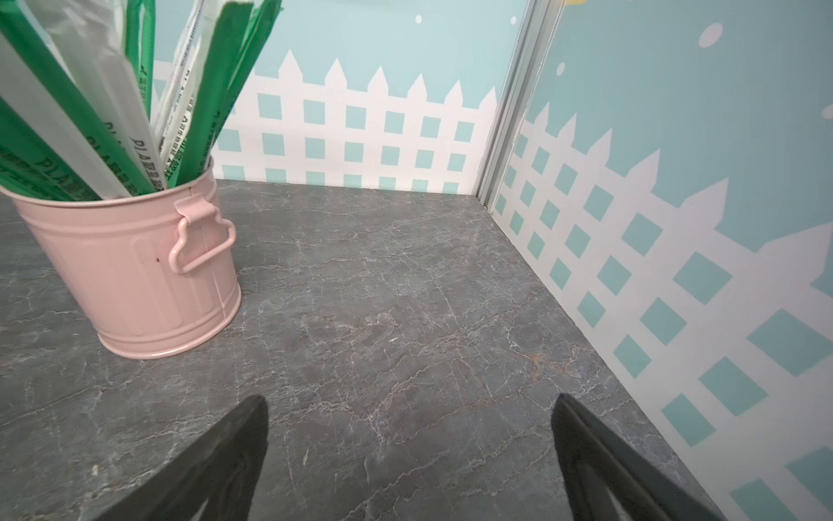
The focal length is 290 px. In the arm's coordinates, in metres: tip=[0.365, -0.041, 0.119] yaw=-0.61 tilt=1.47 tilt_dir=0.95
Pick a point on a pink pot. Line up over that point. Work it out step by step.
Pink pot: at (126, 279)
Where the gripper would land: below the image
Error right in the image ≈ -0.160 m
Error up in the image ≈ 0.077 m
Image right, in the arm's axes = (cos(yaw), sin(yaw)) = (cos(-0.61), sin(-0.61)) = (0.820, -0.573)
Image up, in the arm's axes = (-sin(yaw), cos(yaw)) = (0.573, 0.820)
Move = error right × image right + error up × image up = -0.160 × (0.820, -0.573) + 0.077 × (0.573, 0.820) = (-0.087, 0.155) m
Goal = tip + move = (0.365, -0.041) + (-0.087, 0.155) = (0.278, 0.114) m
Distance to move = √((-0.087)² + 0.155²) = 0.178 m
Lined up before moving (within 0.02 m)? 0.178 ≥ 0.02, so no
